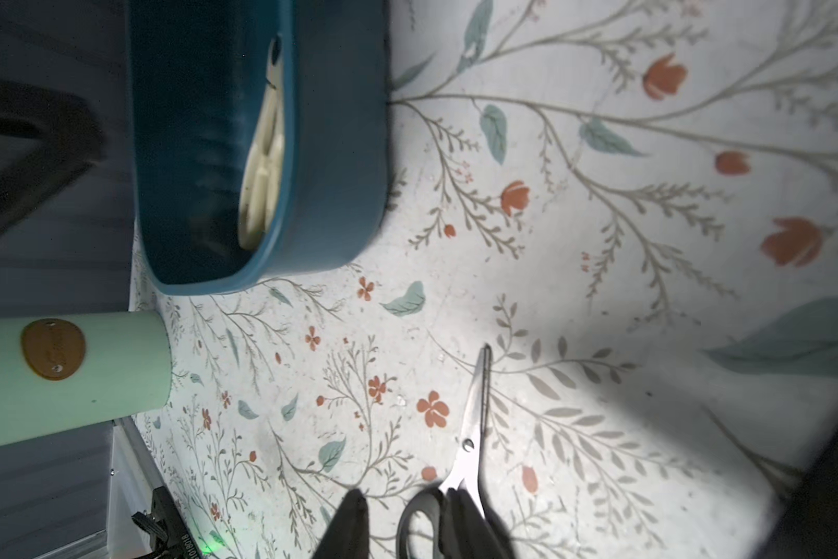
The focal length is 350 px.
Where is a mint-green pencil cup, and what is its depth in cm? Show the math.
Location: (20, 377)
Edge pixels: (43, 318), (48, 433)
Apparent size = √((48 - 43)² + (433 - 318)²) = 115 px
Real size ≈ 9.5 cm
Depth = focal length × real size / apparent size = 350 × 9.5 / 115 = 28.9 cm
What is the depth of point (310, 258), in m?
0.151
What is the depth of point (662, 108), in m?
0.108
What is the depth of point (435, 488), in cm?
16.4
